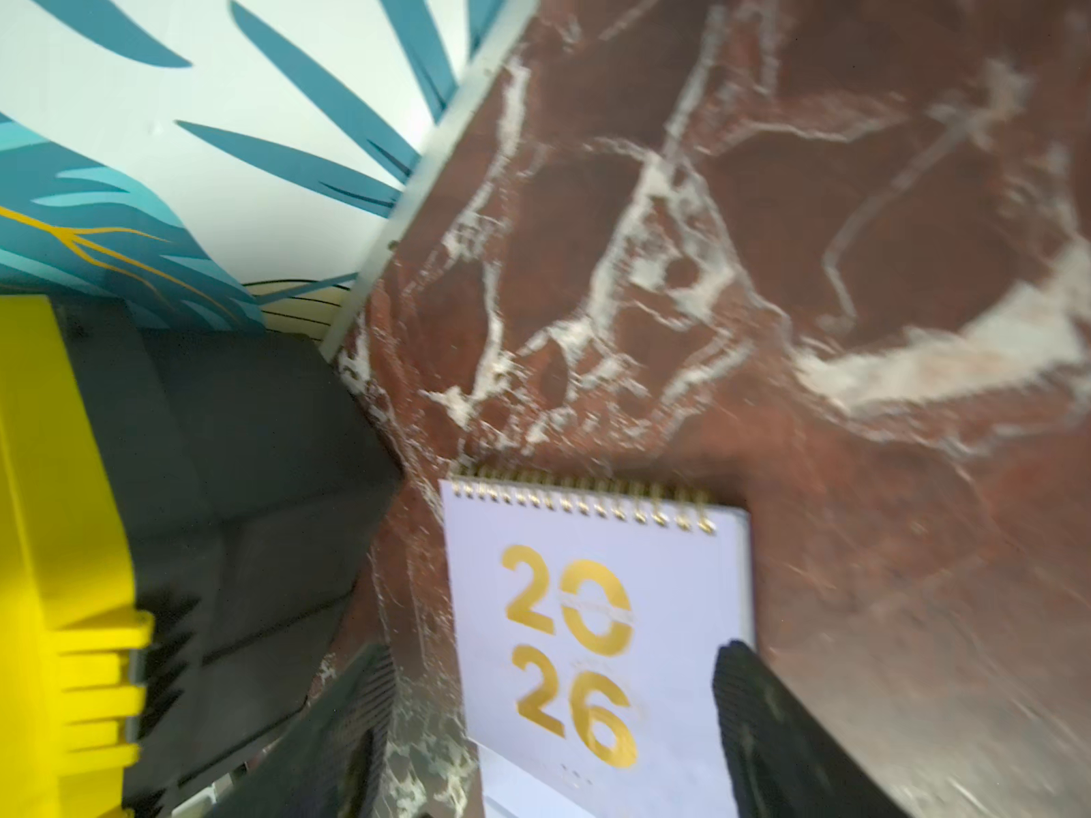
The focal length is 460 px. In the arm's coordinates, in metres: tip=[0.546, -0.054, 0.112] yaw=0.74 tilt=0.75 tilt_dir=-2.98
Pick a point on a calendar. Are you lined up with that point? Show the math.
Calendar: pixel (601, 586)
Going straight down, the gripper lands at: (697, 545)
Error right in the picture: about -0.040 m
Error up in the picture: about -0.026 m
Picture right, in the arm's axes = (cos(yaw), sin(yaw)) = (cos(0.74), sin(0.74)) = (0.738, 0.674)
Picture up, in the arm's axes = (-sin(yaw), cos(yaw)) = (-0.674, 0.738)
Move = error right * picture right + error up * picture up = -0.040 * (0.738, 0.674) + (-0.026) * (-0.674, 0.738) = (-0.012, -0.046) m
Goal = tip + move = (0.546, -0.054) + (-0.012, -0.046) = (0.534, -0.100) m
Distance to move = sqrt((-0.012)^2 + (-0.046)^2) = 0.048 m
Lined up (within 0.02 m)? 0.048 >= 0.02, so no
